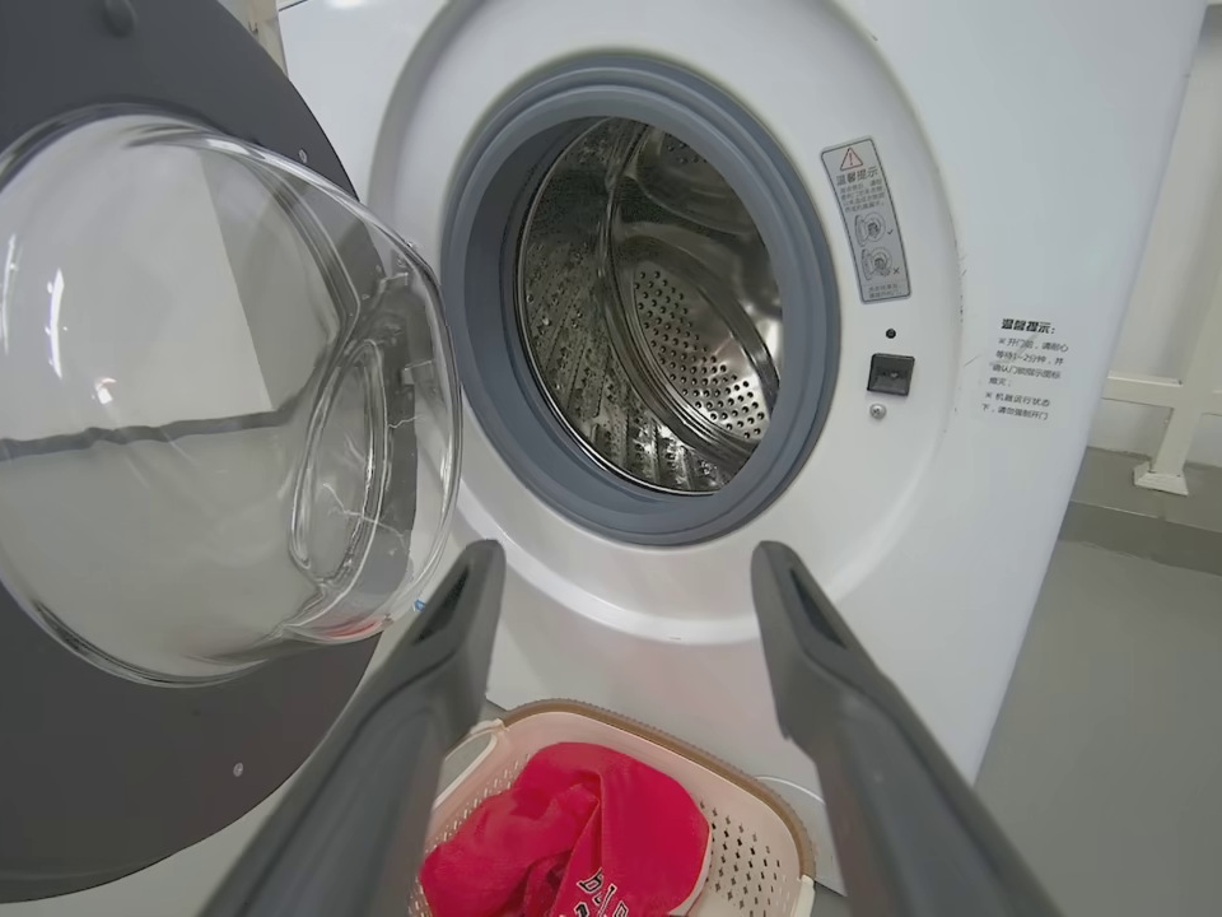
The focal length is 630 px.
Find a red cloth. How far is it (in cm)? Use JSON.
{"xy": [583, 845], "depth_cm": 41.6}
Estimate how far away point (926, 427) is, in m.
0.33
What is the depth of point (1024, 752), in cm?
61.5
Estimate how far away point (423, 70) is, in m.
0.43
